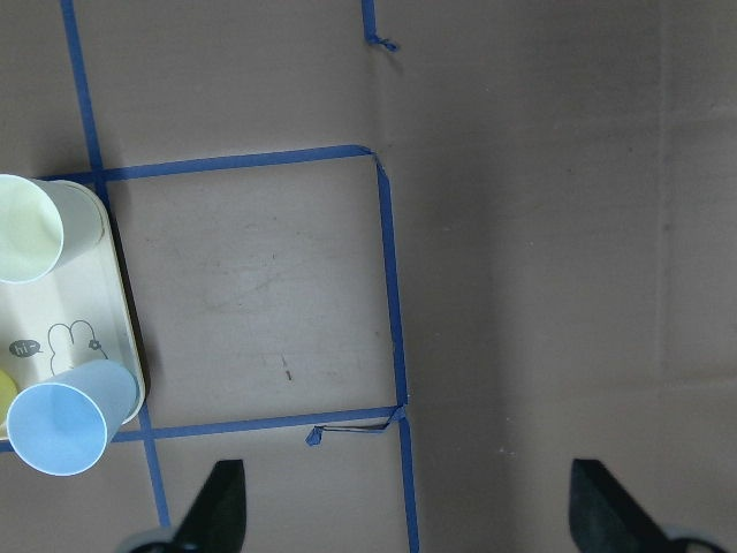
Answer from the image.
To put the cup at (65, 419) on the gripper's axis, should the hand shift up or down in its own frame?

In the tool frame, the vertical direction toward the cup at (65, 419) is down.

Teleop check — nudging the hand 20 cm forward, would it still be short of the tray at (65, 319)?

Yes.

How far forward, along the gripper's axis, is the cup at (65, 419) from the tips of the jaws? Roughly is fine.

It's 11 in.

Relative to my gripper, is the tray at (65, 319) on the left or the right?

I'd say left.

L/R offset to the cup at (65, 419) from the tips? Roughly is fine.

11 in left to line up with the cup at (65, 419).

